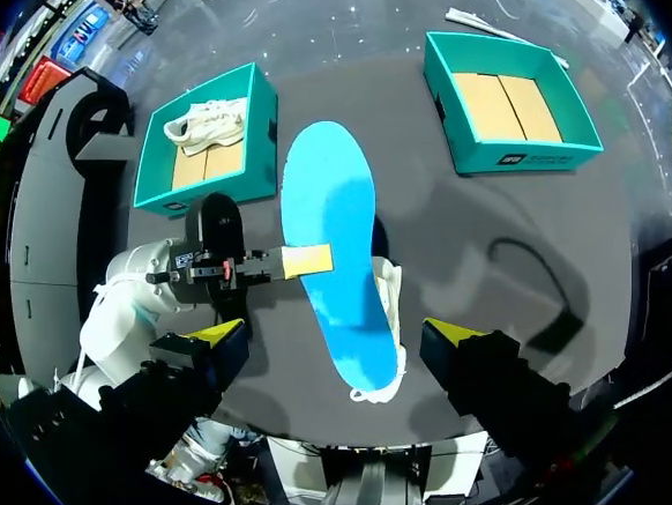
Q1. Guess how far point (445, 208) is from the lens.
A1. 452 millimeters

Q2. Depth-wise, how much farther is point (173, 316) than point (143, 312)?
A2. 333 millimeters

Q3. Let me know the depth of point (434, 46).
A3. 331 millimeters

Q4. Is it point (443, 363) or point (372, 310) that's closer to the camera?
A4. Point (443, 363)

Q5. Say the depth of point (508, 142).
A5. 300 millimeters

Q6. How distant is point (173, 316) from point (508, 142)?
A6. 885 millimeters

